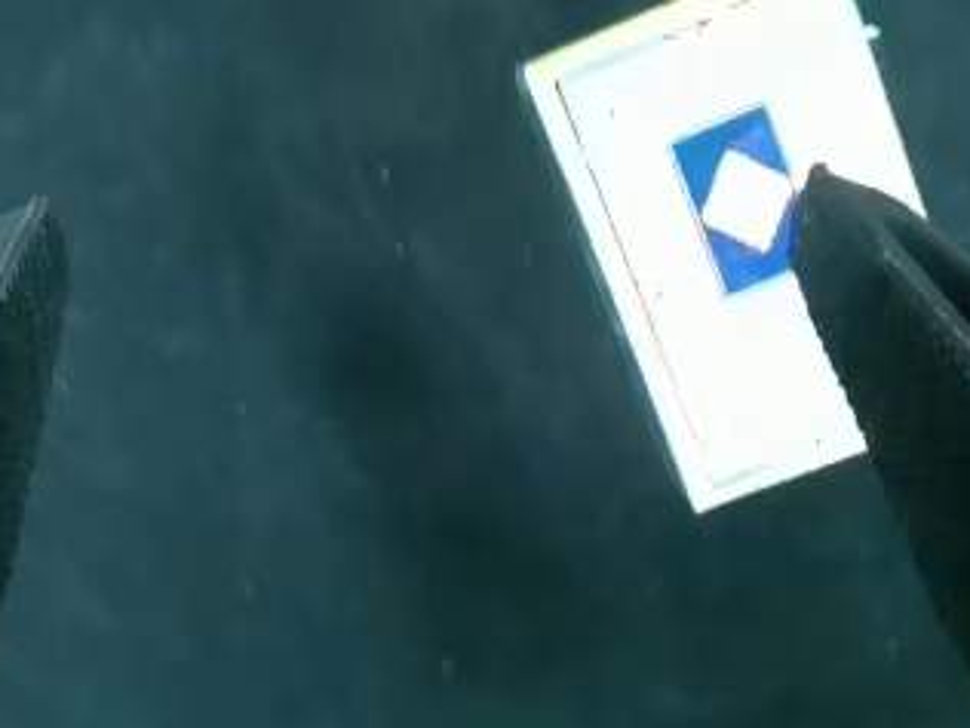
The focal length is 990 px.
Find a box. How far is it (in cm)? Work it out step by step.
Position in the image: (676, 348)
Endpoints: (677, 2), (857, 453)
Apparent span = √((857 - 677)² + (453 - 2)²) = 486 px
True span ≈ 9.6 cm
Distance from the camera = focal length × true span / apparent span = 990 × 9.6 / 486 = 19.6 cm
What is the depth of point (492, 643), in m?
0.221
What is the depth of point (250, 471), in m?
0.218
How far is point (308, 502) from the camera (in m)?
0.218
